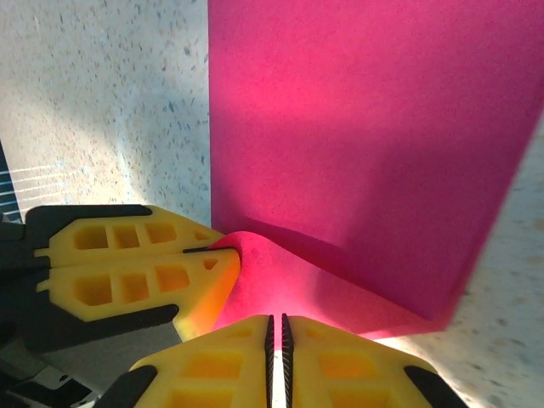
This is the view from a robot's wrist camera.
The point at <160, 185> — depth in cm? A rough figure will do.
17
How far is the point at <280, 35> from me, looking through this camera in cm? A rough figure will do.
10
For this image, determine the depth of the paper @ <357, 127>. Measure in cm. A rough figure will do.
9
Estimate the distance between the camera and the point at <263, 333>. Measure in cm. A rough figure will do.
8
